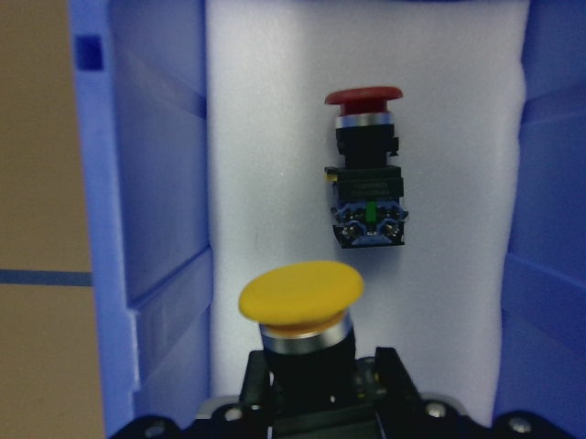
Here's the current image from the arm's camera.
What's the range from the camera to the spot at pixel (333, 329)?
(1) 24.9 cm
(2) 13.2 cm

(2)

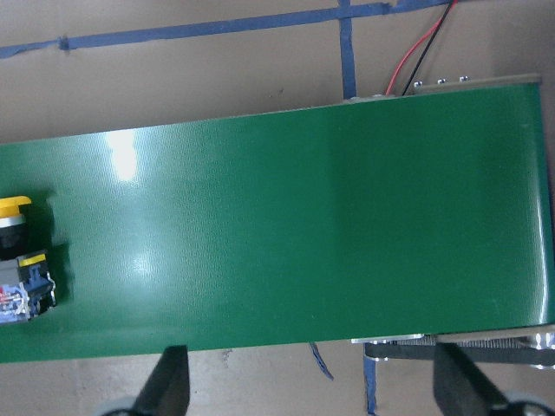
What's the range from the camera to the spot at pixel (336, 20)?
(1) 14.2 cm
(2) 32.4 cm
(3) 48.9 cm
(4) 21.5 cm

(2)

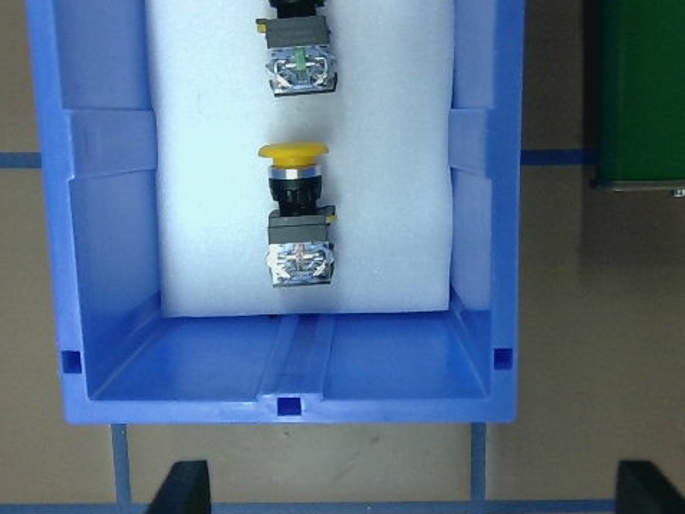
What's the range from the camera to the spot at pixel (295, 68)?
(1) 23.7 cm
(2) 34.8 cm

(2)

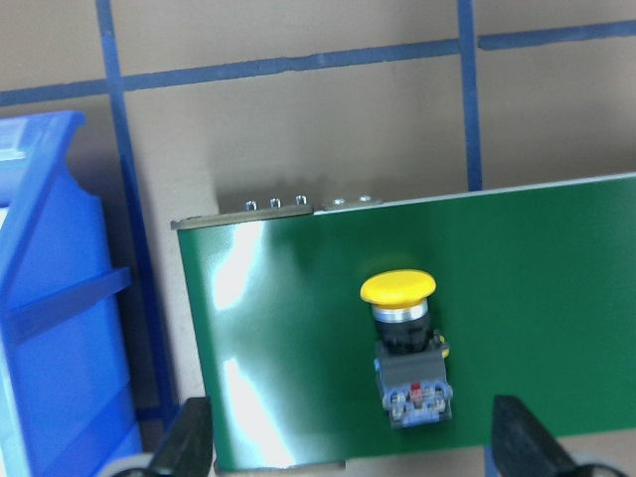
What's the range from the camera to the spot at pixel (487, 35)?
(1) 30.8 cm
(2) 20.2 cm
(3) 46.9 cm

(1)

